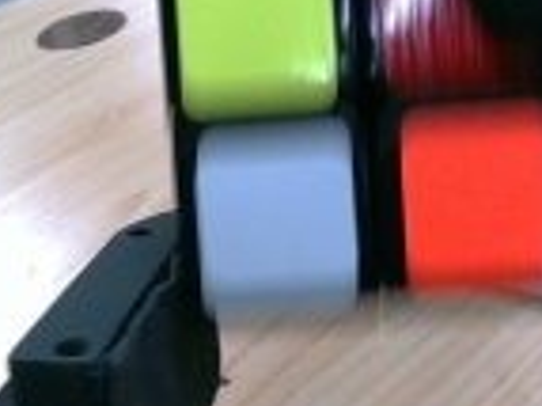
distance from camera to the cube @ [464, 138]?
7.9 cm

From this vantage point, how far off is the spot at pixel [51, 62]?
44.4 cm

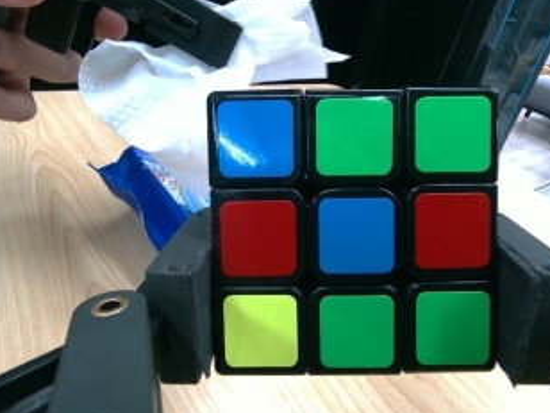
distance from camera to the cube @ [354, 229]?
7.8 cm

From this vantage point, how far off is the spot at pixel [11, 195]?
29.7 cm

